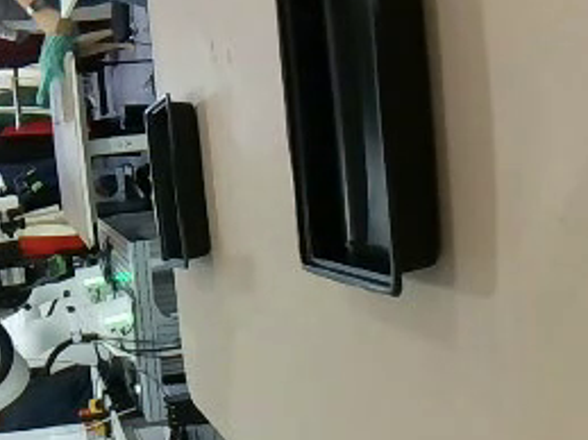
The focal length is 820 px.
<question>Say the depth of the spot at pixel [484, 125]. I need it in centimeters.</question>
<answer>35.4 cm or so.</answer>
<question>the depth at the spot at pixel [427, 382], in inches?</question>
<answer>It's 16.8 in away.</answer>
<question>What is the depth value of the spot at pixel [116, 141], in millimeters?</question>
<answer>About 2588 mm from the camera.</answer>
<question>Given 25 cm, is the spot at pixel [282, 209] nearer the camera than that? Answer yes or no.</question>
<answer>No.</answer>
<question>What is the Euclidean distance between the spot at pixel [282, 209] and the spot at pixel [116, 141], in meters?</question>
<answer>Roughly 2.045 m in a straight line.</answer>
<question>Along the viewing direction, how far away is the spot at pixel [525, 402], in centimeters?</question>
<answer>It's 34.0 cm away.</answer>
